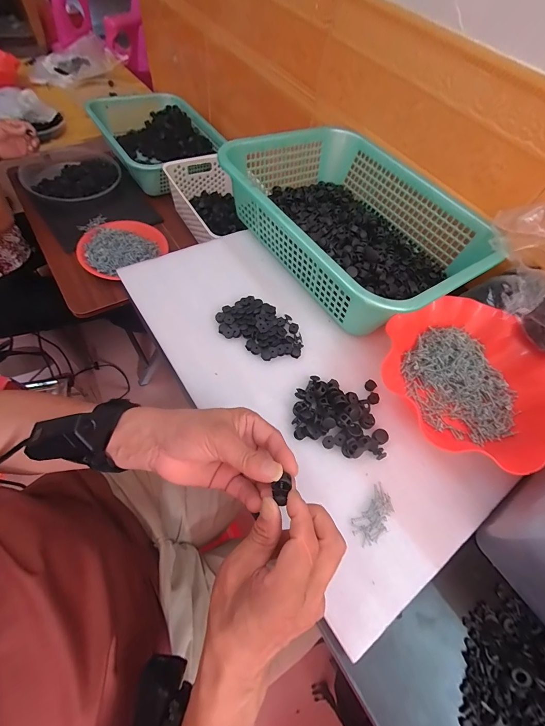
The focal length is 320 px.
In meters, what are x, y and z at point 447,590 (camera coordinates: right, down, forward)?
(0.173, 0.225, 0.311)

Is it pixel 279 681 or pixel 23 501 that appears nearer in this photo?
pixel 23 501

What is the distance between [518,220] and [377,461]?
0.38 m

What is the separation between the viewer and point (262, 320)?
42.9 cm

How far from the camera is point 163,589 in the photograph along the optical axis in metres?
0.38

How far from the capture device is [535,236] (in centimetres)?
41.1

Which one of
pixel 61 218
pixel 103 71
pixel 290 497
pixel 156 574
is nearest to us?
pixel 290 497

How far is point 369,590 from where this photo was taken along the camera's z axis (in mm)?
292

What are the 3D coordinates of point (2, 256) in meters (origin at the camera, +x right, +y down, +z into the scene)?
(-0.648, -0.255, 0.755)

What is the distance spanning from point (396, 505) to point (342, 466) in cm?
6.7

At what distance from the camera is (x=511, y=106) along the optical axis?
1.299ft

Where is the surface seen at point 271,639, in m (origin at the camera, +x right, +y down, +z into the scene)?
(-0.001, 0.182, 0.207)

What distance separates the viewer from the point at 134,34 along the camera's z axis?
60.47 inches

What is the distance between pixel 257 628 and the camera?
0.20 metres

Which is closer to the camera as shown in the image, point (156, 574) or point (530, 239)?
point (156, 574)

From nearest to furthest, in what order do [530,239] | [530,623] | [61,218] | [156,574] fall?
[530,623], [156,574], [530,239], [61,218]

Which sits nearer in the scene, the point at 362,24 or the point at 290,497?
the point at 290,497

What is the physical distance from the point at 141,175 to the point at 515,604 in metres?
1.05

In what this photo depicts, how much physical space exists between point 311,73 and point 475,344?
2.008ft

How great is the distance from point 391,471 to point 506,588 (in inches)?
5.96

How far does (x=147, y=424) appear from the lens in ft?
0.95

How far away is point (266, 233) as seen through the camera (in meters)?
0.48

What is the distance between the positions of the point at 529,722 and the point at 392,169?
0.70m
